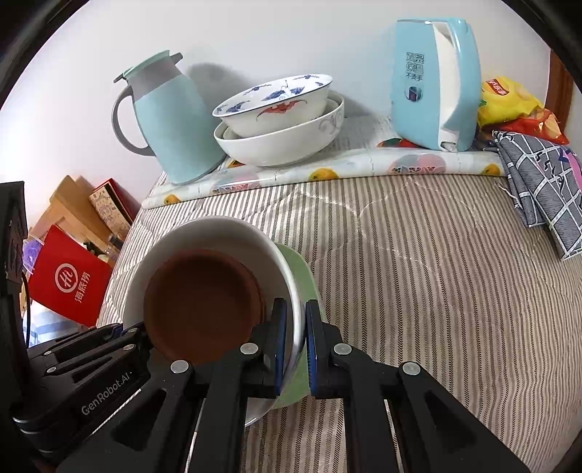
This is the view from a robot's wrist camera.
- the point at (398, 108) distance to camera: 0.257 metres
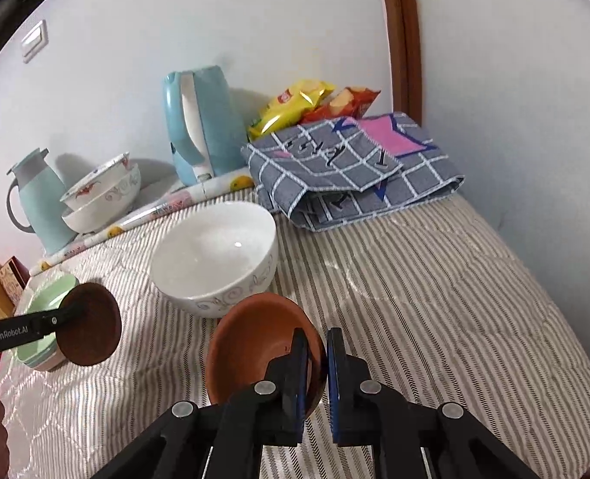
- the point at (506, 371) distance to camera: 0.141 metres
